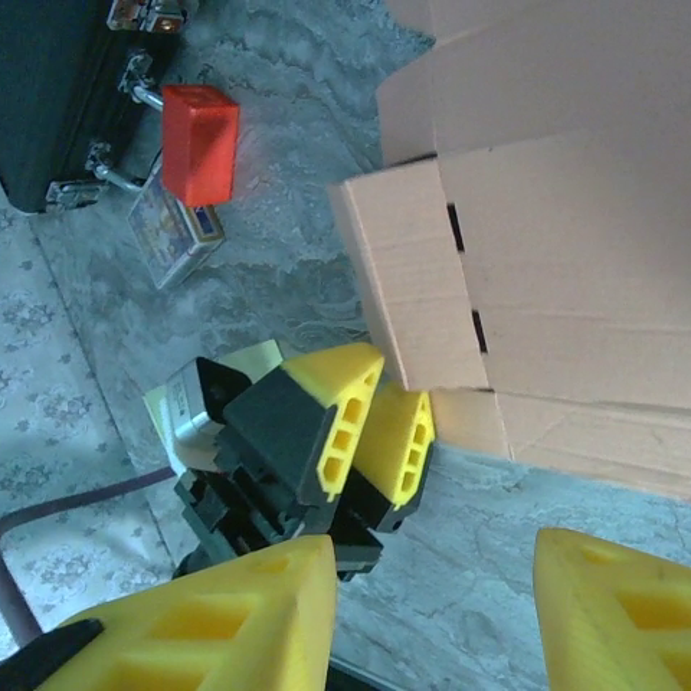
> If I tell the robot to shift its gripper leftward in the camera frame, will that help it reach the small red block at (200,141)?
Yes.
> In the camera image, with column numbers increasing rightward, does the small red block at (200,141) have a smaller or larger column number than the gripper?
Smaller.
